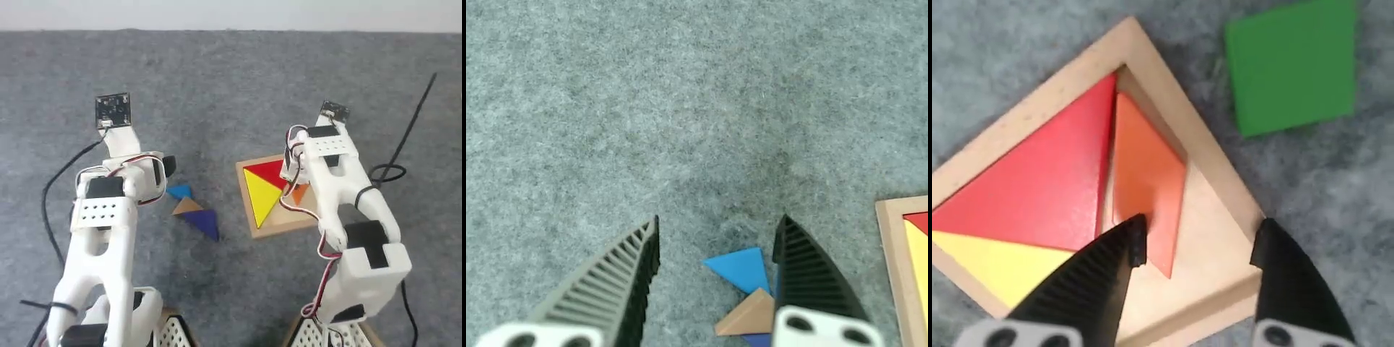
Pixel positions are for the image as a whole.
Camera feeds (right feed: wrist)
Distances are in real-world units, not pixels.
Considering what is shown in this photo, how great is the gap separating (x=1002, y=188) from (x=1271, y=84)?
0.101 metres

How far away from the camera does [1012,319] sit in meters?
0.076

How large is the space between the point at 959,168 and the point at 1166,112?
3.04 inches

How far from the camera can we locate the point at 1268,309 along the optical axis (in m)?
0.082

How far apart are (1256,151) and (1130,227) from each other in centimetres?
5.3

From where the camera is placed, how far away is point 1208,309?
143mm

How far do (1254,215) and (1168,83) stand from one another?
0.058 meters

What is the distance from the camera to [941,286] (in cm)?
15.5

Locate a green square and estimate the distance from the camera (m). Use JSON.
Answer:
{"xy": [1290, 65], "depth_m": 0.098}

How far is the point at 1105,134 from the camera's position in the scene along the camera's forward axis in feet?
0.366

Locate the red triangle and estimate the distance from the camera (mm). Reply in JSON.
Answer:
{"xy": [1041, 187], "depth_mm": 121}

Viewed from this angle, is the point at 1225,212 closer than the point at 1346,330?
No

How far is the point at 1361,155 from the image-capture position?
116mm

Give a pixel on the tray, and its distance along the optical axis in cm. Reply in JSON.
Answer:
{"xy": [1177, 87], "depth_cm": 10.4}

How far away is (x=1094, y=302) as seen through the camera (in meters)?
0.084

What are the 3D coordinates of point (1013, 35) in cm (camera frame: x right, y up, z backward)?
(-5.2, 4.5, -10.7)

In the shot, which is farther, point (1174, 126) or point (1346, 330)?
point (1174, 126)

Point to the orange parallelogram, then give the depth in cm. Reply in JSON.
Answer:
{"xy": [1148, 174], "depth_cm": 11.8}

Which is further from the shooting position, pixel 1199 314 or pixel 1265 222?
pixel 1199 314

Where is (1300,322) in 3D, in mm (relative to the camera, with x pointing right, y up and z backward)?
(31, -35, -78)

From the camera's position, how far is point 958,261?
5.43 inches
